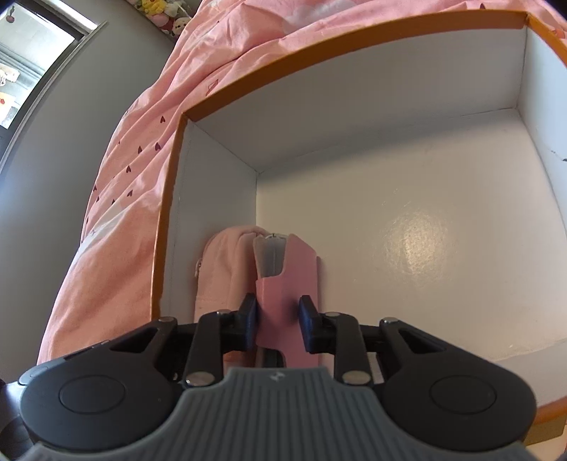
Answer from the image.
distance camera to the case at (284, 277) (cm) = 13.2
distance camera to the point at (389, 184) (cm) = 18.4
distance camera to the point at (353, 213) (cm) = 19.4
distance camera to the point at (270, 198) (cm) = 23.6
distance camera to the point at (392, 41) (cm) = 12.1
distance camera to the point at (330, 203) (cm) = 20.6
